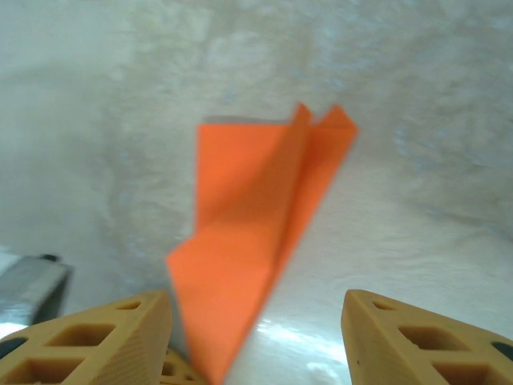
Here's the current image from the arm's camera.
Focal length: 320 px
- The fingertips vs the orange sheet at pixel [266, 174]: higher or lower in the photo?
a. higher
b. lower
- b
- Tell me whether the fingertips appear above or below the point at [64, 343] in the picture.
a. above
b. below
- a
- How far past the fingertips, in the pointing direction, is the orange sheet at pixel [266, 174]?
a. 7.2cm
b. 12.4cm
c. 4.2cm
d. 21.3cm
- a
